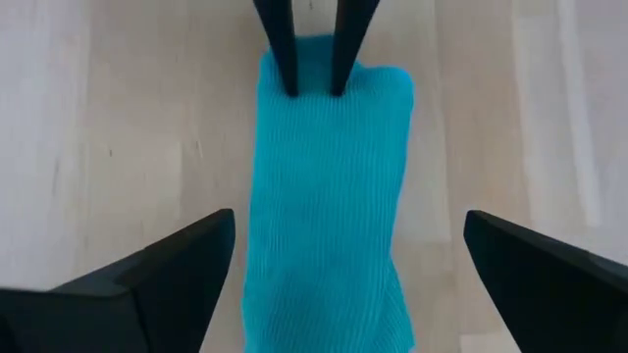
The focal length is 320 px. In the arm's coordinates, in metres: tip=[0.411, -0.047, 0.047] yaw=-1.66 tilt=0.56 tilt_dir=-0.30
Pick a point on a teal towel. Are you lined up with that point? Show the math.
Teal towel: at (324, 305)
Going straight down, the gripper lands at: (321, 233)
Offset right in the picture ~ 0.001 m
Offset up in the picture ~ -0.033 m
Picture right, in the arm's axes = (cos(yaw), sin(yaw)) = (cos(-1.66), sin(-1.66)) = (-0.089, -0.996)
Picture up, in the arm's axes = (-sin(yaw), cos(yaw)) = (0.996, -0.089)
Move = offset right * picture right + offset up * picture up = 0.001 * (-0.089, -0.996) + (-0.033) * (0.996, -0.089) = (-0.033, 0.002) m
Target = tip + move = (0.411, -0.047) + (-0.033, 0.002) = (0.378, -0.045) m
Length of the move = sqrt((-0.033)**2 + 0.002**2) = 0.033 m
Lined up (within 0.02 m)? 0.033 >= 0.02, so no
